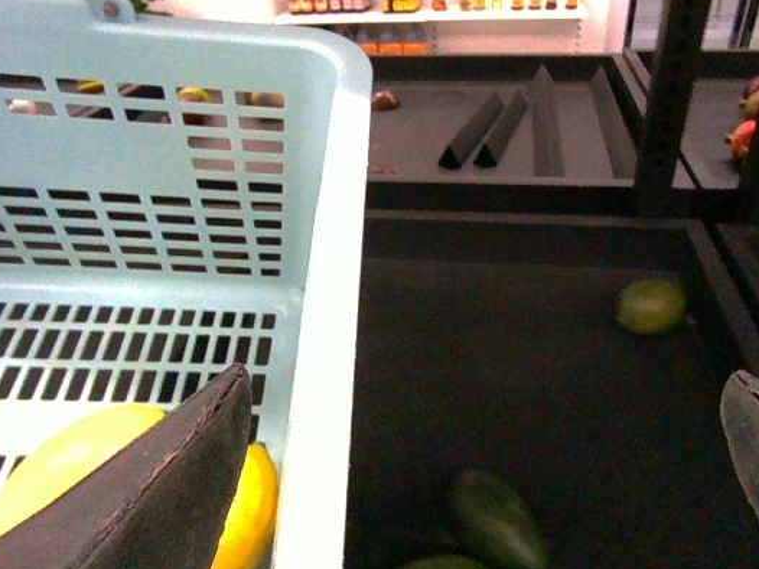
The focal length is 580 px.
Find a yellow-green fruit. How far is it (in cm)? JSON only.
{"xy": [652, 306], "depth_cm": 69.2}
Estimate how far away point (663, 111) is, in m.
0.737
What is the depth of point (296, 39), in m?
0.282
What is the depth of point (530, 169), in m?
0.977
